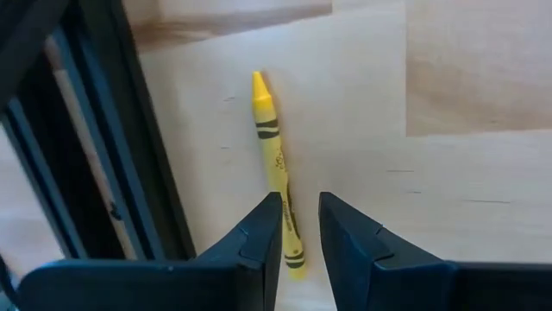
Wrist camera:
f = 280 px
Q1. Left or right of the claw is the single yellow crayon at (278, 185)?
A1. left

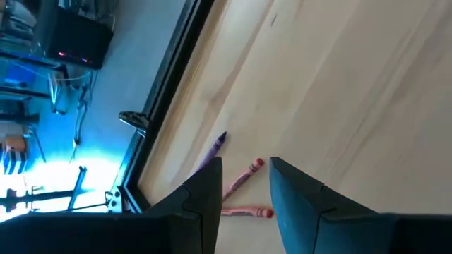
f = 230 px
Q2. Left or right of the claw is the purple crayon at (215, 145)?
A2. left

